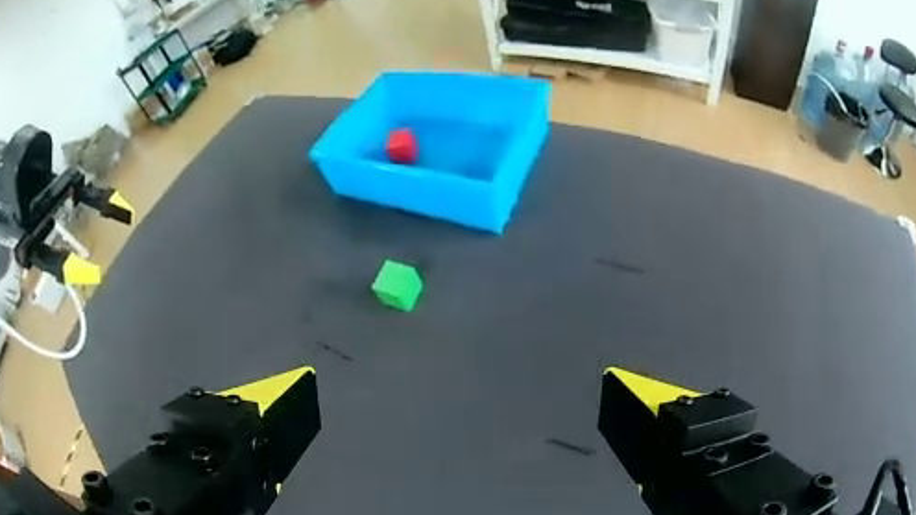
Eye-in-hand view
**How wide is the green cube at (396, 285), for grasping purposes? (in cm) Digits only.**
3.9

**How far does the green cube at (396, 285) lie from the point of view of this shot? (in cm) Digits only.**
33.2

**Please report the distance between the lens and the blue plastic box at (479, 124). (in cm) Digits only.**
47.6

